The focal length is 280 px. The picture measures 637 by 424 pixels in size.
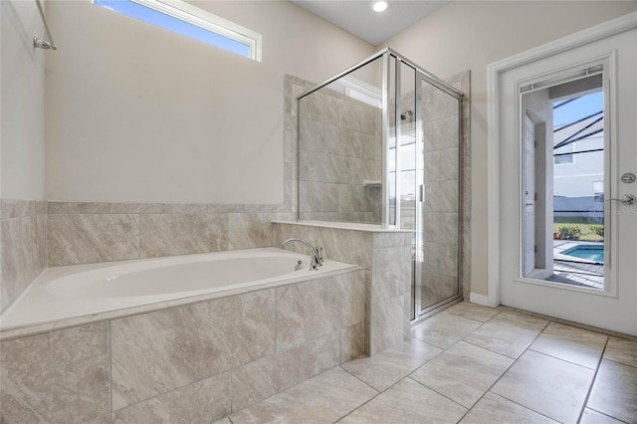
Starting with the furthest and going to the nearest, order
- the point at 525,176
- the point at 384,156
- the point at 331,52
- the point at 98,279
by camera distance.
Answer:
the point at 331,52, the point at 525,176, the point at 384,156, the point at 98,279

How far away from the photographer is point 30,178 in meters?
1.40

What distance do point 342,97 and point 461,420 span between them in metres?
2.62

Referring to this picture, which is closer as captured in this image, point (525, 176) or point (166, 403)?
point (166, 403)

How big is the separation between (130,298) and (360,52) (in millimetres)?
3443

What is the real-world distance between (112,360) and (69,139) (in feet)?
4.86

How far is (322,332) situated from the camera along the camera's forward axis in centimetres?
154

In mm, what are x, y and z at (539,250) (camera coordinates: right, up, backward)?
(1817, -314, -2305)

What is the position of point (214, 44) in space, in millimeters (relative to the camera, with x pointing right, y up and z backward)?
(-873, 1408, -2357)

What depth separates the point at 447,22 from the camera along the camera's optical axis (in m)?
2.79

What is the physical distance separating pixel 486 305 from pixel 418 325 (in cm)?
83

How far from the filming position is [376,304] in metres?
1.73

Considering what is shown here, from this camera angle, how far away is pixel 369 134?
7.63ft

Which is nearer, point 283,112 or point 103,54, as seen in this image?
point 103,54

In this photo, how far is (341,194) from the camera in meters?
2.75

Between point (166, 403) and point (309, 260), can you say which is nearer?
point (166, 403)

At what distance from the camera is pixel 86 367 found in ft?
3.07

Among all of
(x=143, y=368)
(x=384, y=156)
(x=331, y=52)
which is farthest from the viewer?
(x=331, y=52)

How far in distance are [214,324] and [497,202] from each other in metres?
2.44

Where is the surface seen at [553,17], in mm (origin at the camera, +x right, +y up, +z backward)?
(1797, 1486, -2145)

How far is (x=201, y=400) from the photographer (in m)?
1.16

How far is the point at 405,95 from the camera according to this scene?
2.14 meters

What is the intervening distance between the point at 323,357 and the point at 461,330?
1114mm
